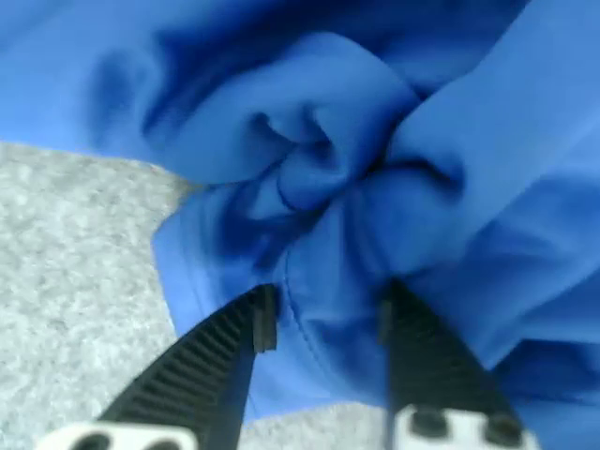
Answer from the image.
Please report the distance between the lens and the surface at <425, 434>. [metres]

0.073 m

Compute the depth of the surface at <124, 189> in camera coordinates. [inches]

5.8 in

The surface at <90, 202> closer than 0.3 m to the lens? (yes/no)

yes

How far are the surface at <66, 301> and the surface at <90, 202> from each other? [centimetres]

4.2 cm

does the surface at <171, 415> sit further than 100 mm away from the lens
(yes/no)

no

